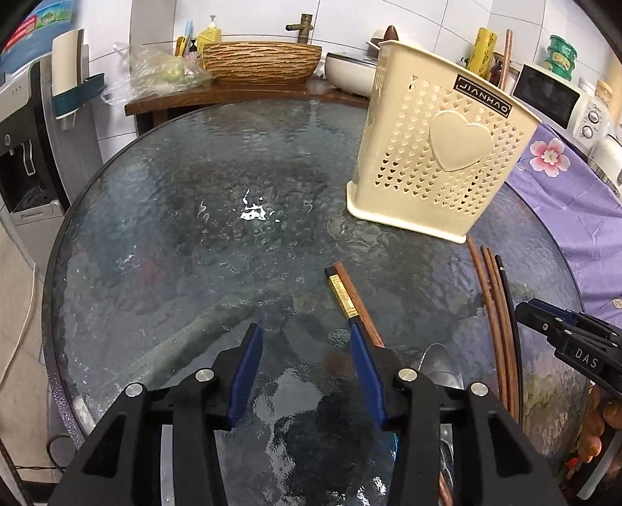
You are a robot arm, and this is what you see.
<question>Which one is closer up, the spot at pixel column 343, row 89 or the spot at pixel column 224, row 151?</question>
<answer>Checking the spot at pixel column 343, row 89 against the spot at pixel column 224, row 151, the one with less depth is the spot at pixel column 224, row 151.</answer>
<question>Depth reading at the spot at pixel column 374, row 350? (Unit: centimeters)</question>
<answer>From the viewpoint of this photo, the spot at pixel column 374, row 350 is 8.9 cm away.</answer>
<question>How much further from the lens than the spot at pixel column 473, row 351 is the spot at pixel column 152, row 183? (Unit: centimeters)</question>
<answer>Depth-wise, the spot at pixel column 152, row 183 exceeds the spot at pixel column 473, row 351 by 7.6 cm.</answer>
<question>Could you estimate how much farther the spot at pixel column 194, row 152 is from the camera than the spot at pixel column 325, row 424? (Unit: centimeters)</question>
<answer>The range offset of the spot at pixel column 194, row 152 beyond the spot at pixel column 325, row 424 is 16.7 cm.</answer>
